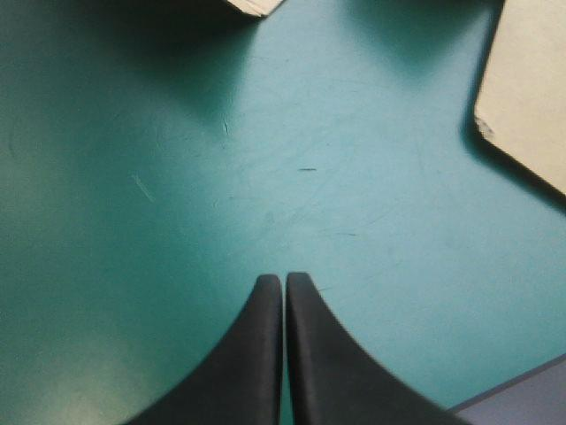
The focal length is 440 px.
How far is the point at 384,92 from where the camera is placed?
0.816 feet

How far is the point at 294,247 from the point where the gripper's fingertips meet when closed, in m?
0.102

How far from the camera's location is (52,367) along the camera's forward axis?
205 mm

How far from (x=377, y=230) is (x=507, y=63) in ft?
0.416

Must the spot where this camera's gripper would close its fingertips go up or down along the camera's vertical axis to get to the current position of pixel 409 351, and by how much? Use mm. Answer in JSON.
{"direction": "down", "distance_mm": 43}

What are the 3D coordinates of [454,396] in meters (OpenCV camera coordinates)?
(0.079, 0.093, 0.199)

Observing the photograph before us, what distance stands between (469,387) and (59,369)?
0.188m

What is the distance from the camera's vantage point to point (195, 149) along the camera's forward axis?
0.785ft

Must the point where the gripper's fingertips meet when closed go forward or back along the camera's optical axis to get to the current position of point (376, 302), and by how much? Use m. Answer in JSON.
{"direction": "forward", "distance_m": 0.093}

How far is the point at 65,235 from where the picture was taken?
22.4 cm

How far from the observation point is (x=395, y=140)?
0.785ft

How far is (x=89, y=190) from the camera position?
0.232 m

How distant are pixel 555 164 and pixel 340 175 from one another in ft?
0.373

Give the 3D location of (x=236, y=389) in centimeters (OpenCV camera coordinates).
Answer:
(-0.7, 3.0, 6.7)

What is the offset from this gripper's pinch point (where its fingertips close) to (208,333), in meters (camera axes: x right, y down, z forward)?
(-0.035, 0.036, 0.089)

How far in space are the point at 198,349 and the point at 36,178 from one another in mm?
125

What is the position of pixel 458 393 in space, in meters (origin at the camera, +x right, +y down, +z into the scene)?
(0.081, 0.092, 0.200)

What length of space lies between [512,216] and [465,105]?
0.066 m

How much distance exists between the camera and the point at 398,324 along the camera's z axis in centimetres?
20.9

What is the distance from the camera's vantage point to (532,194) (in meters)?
0.229

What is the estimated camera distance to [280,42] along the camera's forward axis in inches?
10.25

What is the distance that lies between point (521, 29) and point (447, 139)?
8.7 centimetres
